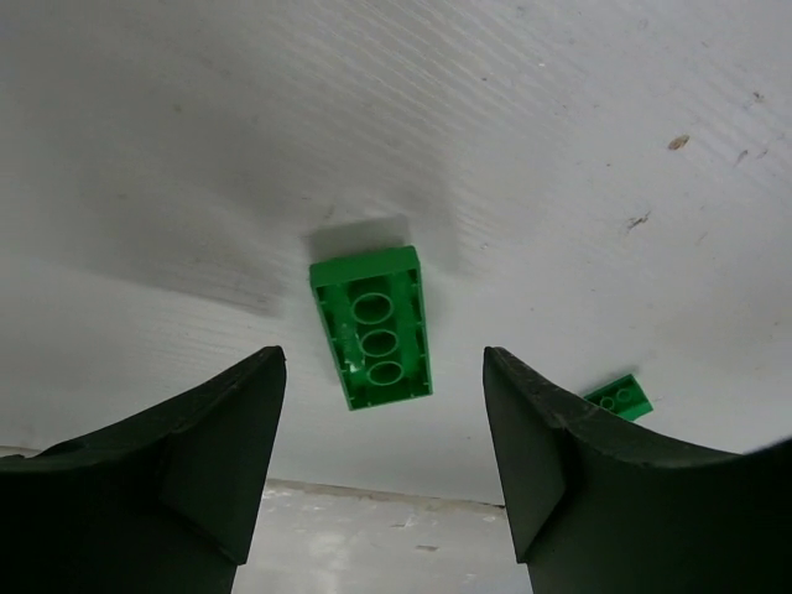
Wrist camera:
the green brick at (366, 293) grip opening (cm)	3.1
